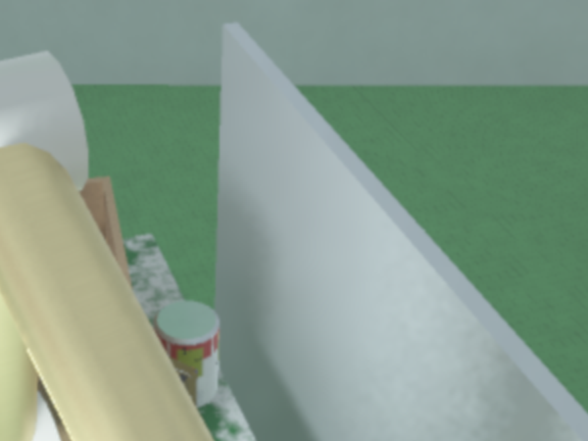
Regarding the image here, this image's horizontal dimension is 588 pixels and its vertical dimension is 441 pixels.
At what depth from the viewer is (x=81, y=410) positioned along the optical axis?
43.9 centimetres

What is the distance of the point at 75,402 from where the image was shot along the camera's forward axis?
44.1cm

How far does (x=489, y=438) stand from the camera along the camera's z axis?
769 mm

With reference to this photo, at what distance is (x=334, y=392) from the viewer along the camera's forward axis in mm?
1066

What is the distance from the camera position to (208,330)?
100.2 centimetres

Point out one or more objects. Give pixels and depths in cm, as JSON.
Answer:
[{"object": "can", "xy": [193, 342], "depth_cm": 98.8}]

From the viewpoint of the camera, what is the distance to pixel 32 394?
2.364 ft
